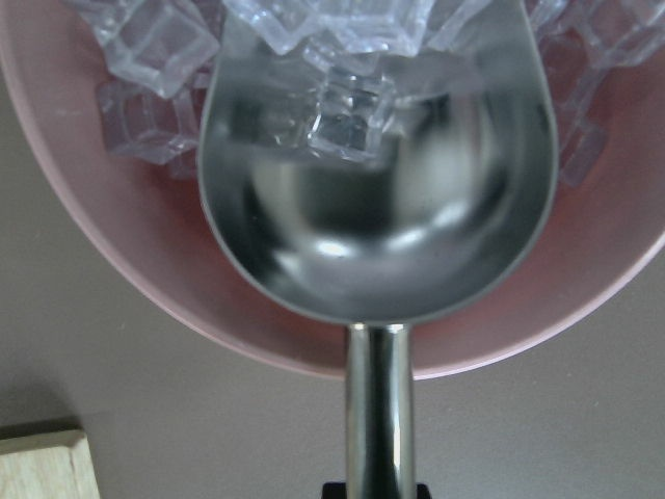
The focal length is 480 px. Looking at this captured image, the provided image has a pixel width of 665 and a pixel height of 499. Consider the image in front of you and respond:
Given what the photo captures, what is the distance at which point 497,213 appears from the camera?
0.141 m

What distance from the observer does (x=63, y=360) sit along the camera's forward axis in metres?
0.221

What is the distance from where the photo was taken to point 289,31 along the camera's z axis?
0.476 feet

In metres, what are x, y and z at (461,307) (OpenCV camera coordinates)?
(0.034, 0.016, 0.129)

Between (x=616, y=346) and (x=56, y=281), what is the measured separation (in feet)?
0.900

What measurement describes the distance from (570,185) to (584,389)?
0.405 ft

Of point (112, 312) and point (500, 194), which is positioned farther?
point (112, 312)

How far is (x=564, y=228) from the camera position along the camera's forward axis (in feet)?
0.583

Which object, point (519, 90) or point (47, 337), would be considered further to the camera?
point (47, 337)

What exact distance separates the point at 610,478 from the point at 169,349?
9.44 inches

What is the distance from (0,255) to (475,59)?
211 millimetres

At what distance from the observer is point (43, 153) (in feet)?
0.464

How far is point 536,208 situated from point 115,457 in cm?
21.7

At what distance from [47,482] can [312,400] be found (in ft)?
0.402

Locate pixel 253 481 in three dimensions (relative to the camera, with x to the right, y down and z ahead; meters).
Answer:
(-0.040, 0.116, 0.237)

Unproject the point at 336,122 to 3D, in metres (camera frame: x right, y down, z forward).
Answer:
(0.001, -0.038, 0.147)

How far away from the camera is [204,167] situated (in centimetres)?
13.8

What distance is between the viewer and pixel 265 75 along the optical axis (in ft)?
0.483

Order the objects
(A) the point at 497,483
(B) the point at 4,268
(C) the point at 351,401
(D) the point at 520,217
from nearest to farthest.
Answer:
(C) the point at 351,401 → (D) the point at 520,217 → (B) the point at 4,268 → (A) the point at 497,483

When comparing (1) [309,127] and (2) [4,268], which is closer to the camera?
(1) [309,127]

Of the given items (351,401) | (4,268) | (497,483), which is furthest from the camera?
(497,483)

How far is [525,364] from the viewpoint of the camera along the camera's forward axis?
24.3cm

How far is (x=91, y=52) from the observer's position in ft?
0.524
